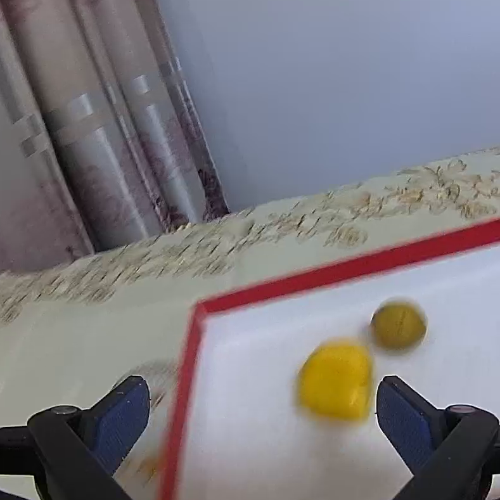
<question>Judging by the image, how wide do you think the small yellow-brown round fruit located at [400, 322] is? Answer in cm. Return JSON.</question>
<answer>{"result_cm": 3.1}</answer>
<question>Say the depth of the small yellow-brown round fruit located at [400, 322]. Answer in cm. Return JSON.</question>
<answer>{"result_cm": 25.3}</answer>
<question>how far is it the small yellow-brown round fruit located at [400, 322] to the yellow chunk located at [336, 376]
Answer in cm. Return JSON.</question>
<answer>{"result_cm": 4.9}</answer>
